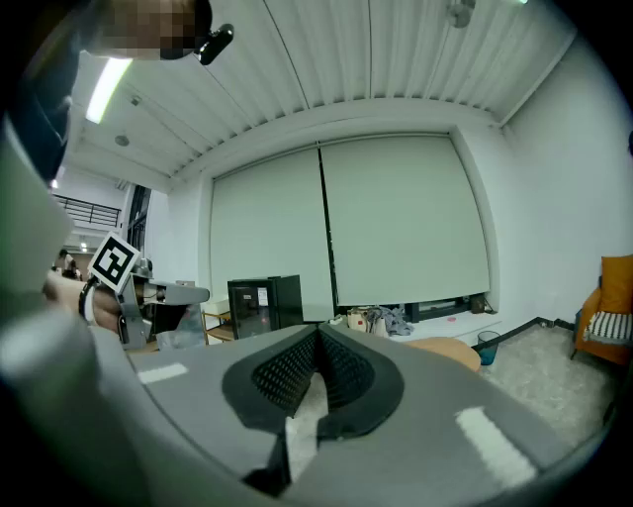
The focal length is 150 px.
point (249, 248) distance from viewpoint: 1683 millimetres
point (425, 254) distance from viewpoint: 1298 millimetres
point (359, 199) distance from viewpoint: 1477 millimetres
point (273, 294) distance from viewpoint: 798 millimetres
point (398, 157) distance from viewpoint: 1391 millimetres
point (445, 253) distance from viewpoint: 1243 millimetres
